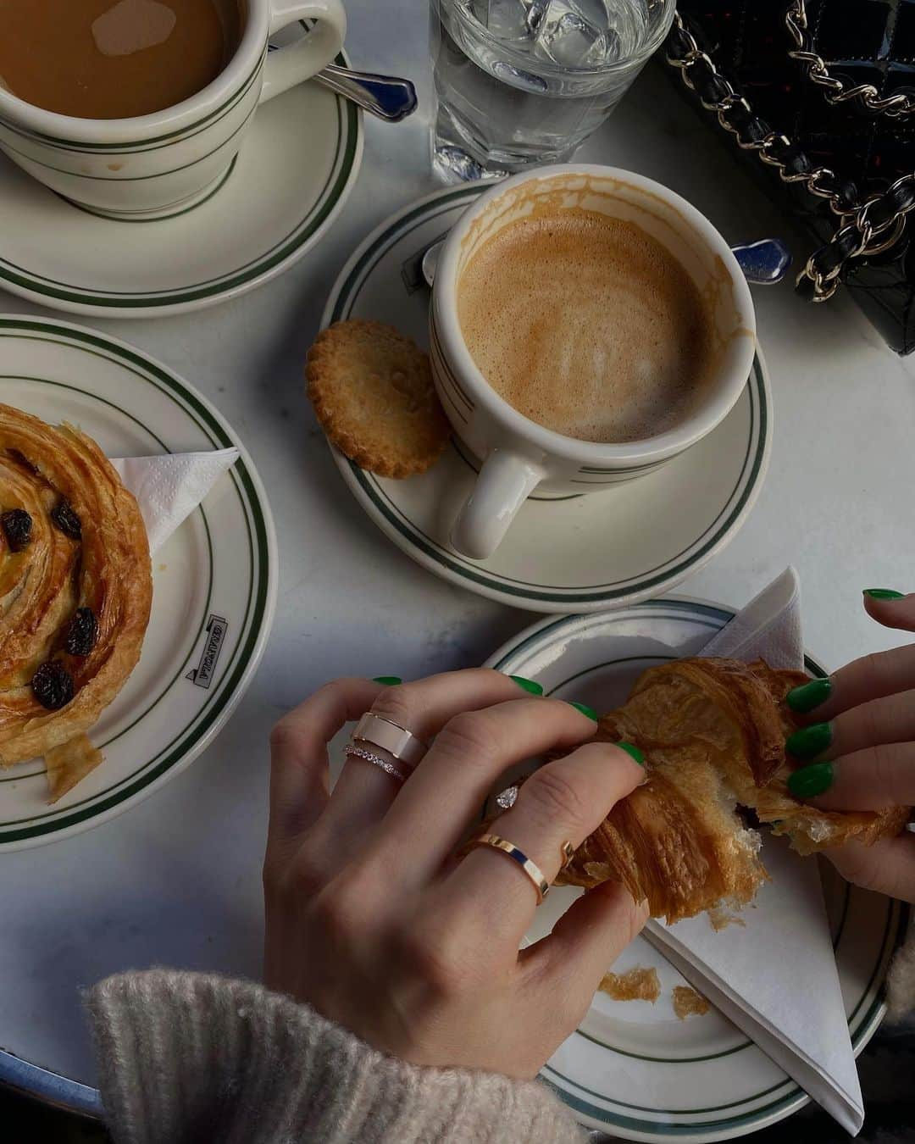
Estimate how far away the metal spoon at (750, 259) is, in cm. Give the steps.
Edges: (419, 261), (790, 261)
Physical size across the view ≈ 12.3 cm
Size in the image = 790 - 419 = 371 px
Focal length ≈ 1790 px
Distance = focal length × physical size / size in the image = 1790 × 12.3 / 371 = 59.3 cm
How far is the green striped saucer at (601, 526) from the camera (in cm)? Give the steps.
Edges: (328, 295), (734, 536)
Physical size across the view ≈ 14.8 cm
Size in the image = √((734 - 328)² + (536 - 295)²) = 472 px
Distance = focal length × physical size / size in the image = 1790 × 14.8 / 472 = 56.1 cm
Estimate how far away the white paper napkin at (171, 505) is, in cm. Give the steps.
Edges: (110, 462), (235, 462)
Physical size across the view ≈ 3.8 cm
Size in the image = 235 - 110 = 125 px
Distance = focal length × physical size / size in the image = 1790 × 3.8 / 125 = 54.4 cm
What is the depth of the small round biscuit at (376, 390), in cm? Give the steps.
Edges: (376, 322), (376, 475)
Physical size across the view ≈ 4.8 cm
Size in the image = 475 - 322 = 153 px
Distance = focal length × physical size / size in the image = 1790 × 4.8 / 153 = 56.2 cm
